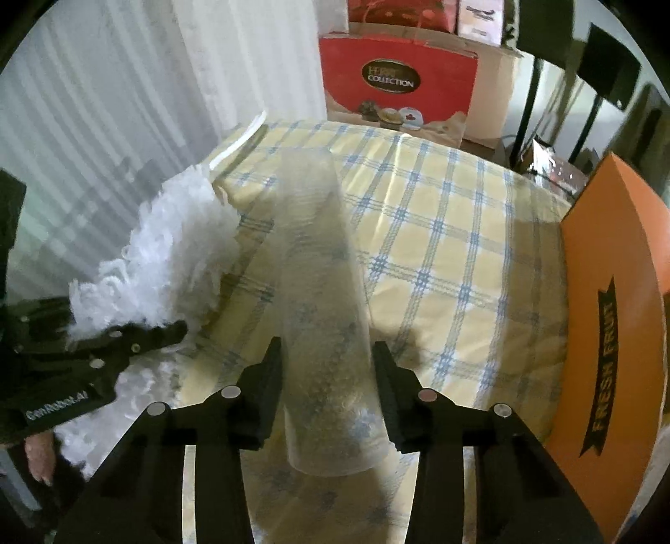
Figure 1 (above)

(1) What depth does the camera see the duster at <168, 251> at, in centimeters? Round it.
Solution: Around 11 centimetres
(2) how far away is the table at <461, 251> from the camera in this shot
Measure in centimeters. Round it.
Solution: Around 16 centimetres
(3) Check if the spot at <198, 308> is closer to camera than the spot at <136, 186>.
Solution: Yep
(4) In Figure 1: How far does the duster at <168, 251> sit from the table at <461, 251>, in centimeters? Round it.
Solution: Around 18 centimetres
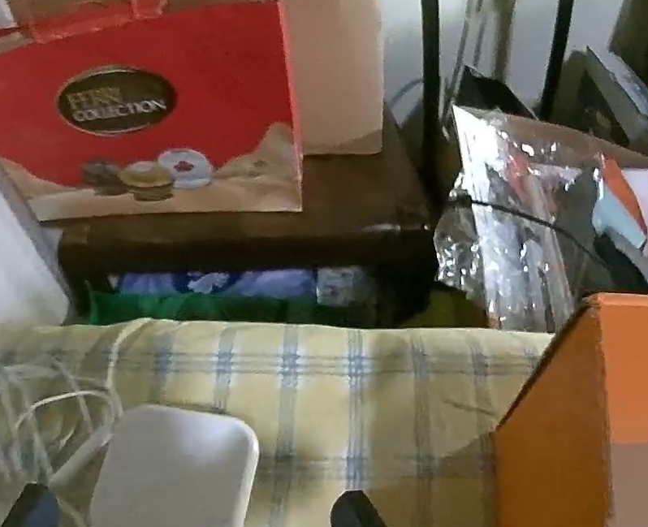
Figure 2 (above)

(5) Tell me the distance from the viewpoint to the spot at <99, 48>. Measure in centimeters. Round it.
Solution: Around 38 centimetres
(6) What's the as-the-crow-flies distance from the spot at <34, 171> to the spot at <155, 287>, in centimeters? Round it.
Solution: Around 22 centimetres
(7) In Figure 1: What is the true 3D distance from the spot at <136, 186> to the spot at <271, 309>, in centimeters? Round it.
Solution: Around 36 centimetres
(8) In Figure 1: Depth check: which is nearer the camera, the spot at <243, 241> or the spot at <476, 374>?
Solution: The spot at <476, 374>
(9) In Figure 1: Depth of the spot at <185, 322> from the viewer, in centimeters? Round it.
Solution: Around 13 centimetres
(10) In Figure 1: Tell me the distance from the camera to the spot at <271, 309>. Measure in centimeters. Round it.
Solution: Around 15 centimetres
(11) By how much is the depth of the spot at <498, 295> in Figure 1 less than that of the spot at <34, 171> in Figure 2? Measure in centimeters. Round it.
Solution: 33 centimetres
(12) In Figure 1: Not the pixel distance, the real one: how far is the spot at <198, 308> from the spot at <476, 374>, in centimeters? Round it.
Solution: Around 16 centimetres
